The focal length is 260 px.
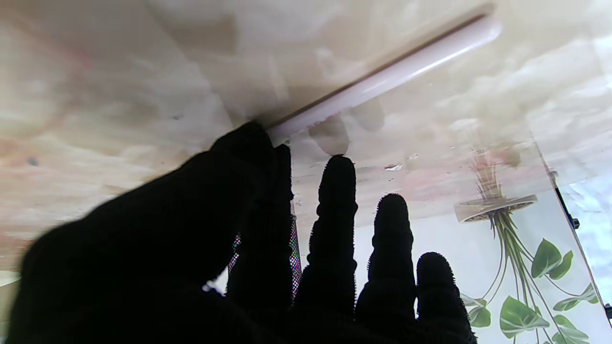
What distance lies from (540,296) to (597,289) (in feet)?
0.438

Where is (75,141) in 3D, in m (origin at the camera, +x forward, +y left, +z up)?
(0.093, 0.085, 0.013)

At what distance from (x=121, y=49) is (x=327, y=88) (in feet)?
0.185

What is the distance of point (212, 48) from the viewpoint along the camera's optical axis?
0.064m

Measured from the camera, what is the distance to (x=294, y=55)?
0.070 meters

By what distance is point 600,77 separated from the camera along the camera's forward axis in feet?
0.345

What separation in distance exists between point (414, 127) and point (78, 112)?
13.1 centimetres

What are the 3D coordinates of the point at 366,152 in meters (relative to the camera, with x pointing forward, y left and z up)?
(0.150, -0.033, 0.014)

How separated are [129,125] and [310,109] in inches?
2.49

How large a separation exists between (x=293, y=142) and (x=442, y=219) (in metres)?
0.643

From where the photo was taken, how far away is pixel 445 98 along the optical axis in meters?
0.104

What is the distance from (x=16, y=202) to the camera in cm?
14.2

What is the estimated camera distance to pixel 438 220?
651mm

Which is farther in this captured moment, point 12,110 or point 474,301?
point 474,301

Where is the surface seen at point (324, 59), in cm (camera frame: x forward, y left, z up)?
(7.3, -0.4, 3.3)

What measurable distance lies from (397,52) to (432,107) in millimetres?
43

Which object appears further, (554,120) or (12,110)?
(554,120)

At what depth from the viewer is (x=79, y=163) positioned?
0.359 feet

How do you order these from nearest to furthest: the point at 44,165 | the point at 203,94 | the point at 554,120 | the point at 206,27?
1. the point at 206,27
2. the point at 203,94
3. the point at 44,165
4. the point at 554,120

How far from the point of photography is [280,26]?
0.061 meters

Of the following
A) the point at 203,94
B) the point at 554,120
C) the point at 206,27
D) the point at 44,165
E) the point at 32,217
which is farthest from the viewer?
the point at 32,217

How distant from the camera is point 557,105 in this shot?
0.126m
